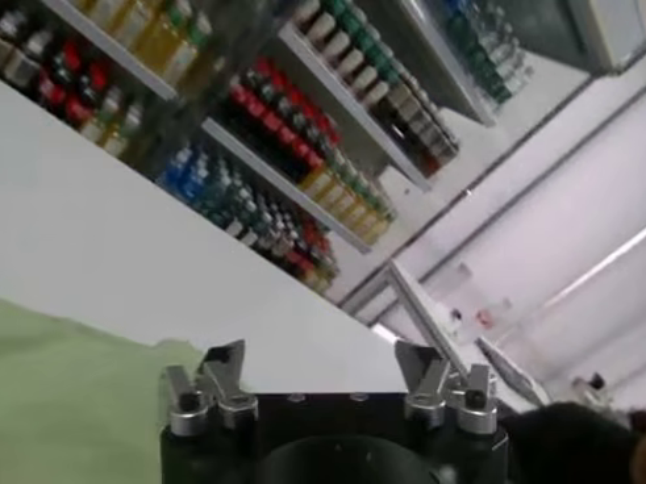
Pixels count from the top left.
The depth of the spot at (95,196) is 43 centimeters.
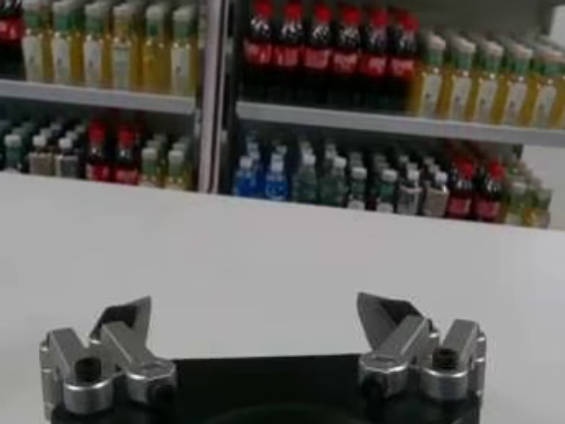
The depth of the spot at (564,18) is 155 centimeters.
